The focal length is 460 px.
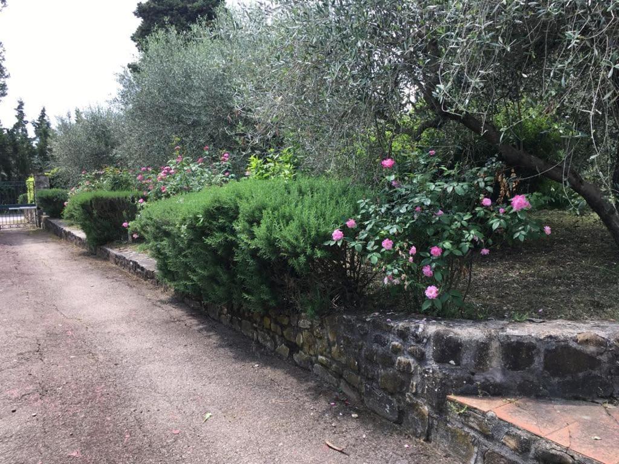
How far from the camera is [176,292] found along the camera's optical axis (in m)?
6.05

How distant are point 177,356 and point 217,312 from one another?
1011mm

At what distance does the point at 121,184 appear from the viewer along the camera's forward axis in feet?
36.8

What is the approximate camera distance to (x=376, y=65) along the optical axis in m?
3.71

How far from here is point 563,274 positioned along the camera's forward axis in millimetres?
3812

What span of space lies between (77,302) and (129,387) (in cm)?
292

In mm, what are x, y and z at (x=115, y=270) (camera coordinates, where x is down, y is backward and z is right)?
(672, -8008, -3403)

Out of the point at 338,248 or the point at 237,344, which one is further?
the point at 237,344

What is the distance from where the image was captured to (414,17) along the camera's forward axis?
3.56m

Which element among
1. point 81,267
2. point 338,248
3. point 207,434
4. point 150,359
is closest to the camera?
point 207,434

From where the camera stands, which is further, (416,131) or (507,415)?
(416,131)

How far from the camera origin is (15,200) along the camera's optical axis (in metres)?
19.7

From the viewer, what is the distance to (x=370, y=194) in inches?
144

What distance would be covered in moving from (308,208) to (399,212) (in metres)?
0.71

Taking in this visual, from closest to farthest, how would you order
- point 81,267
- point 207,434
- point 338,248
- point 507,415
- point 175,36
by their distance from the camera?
point 507,415 < point 207,434 < point 338,248 < point 81,267 < point 175,36

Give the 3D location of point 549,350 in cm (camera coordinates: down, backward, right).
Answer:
(68, -262, 138)

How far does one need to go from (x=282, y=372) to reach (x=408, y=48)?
2.77 meters

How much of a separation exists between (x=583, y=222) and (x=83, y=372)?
5.36 meters

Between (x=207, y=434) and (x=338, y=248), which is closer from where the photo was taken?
(x=207, y=434)

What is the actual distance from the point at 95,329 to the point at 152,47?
25.6 ft

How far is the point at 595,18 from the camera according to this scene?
116 inches

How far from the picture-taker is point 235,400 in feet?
11.0

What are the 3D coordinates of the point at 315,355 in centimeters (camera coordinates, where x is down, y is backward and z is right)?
(98, -364, 5)
